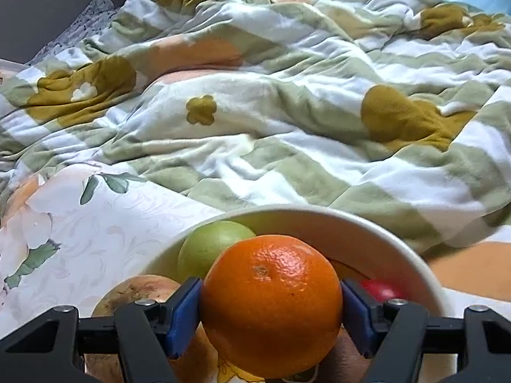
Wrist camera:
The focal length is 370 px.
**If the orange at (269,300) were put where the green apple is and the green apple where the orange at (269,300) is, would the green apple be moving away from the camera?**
No.

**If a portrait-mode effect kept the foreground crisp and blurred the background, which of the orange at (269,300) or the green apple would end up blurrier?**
The green apple.

